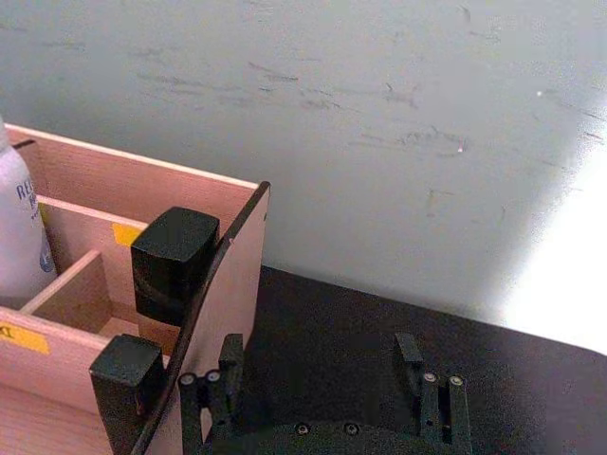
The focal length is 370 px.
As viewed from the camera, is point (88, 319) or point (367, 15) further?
point (367, 15)

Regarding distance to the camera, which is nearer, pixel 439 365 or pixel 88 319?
pixel 88 319

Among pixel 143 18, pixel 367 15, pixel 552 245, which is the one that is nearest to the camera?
pixel 367 15

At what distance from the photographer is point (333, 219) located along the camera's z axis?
352 mm

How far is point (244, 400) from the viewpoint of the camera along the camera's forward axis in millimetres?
257

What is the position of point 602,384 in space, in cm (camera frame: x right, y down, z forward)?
(26.0, 13.5, 31.9)

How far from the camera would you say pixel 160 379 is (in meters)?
0.15

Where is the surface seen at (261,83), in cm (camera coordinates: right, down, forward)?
(-3.2, -11.5, 29.7)

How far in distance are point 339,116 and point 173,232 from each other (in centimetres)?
18.5

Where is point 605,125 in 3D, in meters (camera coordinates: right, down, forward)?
(0.219, -0.073, 0.266)

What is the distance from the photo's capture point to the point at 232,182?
0.23 m

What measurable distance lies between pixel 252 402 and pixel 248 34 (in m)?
0.27

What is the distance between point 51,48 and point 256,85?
0.18 metres

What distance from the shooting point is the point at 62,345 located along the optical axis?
16.4cm

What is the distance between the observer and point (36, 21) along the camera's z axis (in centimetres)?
30.6

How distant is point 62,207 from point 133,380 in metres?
0.12

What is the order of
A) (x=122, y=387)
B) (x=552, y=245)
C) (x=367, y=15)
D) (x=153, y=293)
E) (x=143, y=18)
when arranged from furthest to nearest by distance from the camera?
(x=552, y=245) → (x=143, y=18) → (x=367, y=15) → (x=153, y=293) → (x=122, y=387)

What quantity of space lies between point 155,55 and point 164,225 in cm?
20.1

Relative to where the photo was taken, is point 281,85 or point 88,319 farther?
point 281,85

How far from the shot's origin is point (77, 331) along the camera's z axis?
0.16 meters

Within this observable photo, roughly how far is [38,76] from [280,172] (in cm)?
23.4

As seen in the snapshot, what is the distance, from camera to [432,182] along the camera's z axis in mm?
314

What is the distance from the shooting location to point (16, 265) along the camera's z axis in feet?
0.61
